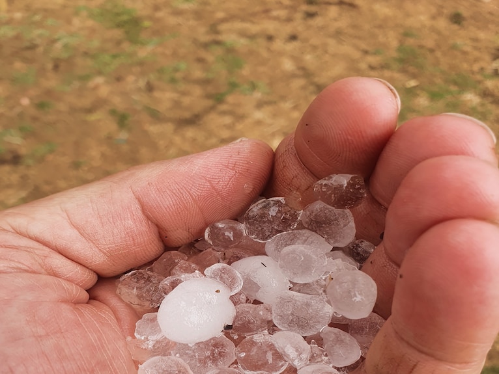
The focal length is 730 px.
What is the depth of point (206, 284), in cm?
15.8
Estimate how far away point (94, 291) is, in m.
0.177
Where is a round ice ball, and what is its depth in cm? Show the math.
Pixel: (196, 311)
Edges: (160, 326), (229, 296)
Size in the image = √((229 - 160)² + (326 - 296)²) = 75 px
Physical size ≈ 1.6 cm
Distance = focal length × physical size / size in the image = 730 × 1.6 / 75 = 15.6 cm
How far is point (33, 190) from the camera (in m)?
0.225
